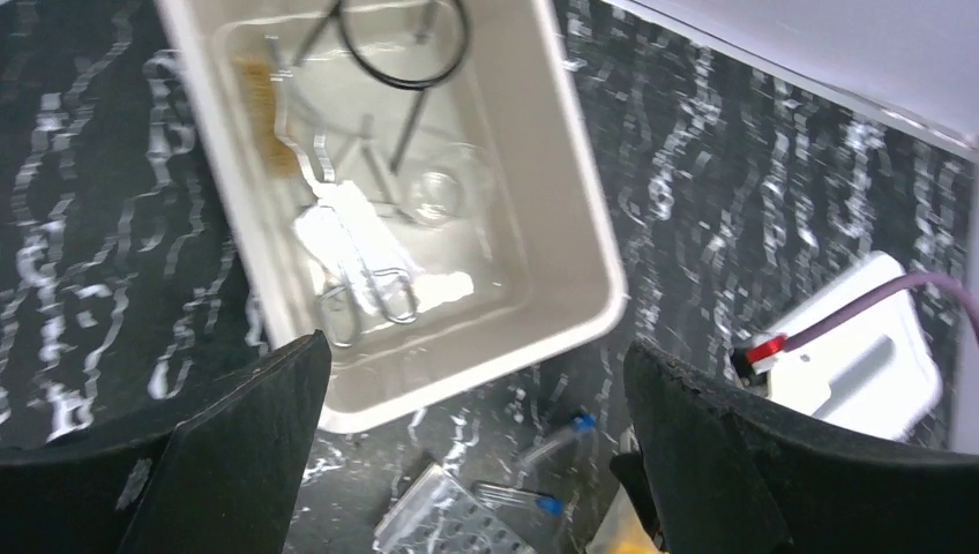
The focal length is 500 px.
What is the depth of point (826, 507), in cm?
6.1
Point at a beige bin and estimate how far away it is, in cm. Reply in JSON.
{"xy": [577, 254], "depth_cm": 34.9}
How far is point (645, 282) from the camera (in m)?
0.508
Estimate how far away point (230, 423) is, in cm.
9.1
